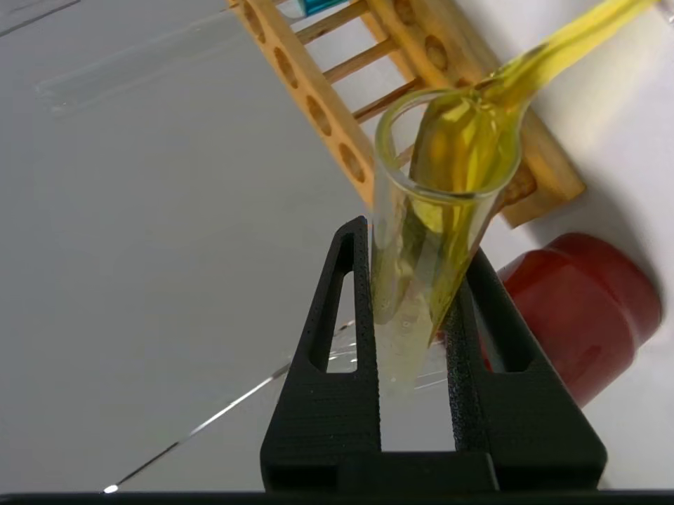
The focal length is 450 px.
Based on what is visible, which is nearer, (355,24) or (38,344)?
(355,24)

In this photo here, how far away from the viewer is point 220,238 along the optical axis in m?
0.417

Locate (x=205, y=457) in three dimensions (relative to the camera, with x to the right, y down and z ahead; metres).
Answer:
(-0.112, 0.176, 0.395)

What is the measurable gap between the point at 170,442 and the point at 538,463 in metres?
0.395

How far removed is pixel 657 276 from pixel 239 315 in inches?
12.49

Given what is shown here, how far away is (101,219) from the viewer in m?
0.414

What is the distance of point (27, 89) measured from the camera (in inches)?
16.76

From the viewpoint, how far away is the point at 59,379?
0.398 metres

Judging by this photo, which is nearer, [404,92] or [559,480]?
[559,480]

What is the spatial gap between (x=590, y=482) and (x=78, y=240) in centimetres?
43.8

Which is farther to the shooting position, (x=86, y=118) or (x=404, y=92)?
(x=86, y=118)

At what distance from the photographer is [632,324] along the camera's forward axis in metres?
0.206

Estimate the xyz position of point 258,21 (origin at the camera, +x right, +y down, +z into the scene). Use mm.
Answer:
(-38, -114, 223)

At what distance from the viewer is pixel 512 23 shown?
0.198 meters

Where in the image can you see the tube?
(439, 182)

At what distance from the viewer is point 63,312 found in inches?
15.89

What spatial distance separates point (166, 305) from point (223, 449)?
135mm

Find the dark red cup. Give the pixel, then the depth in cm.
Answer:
(580, 315), 20.4 cm

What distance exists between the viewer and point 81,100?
42.7 centimetres
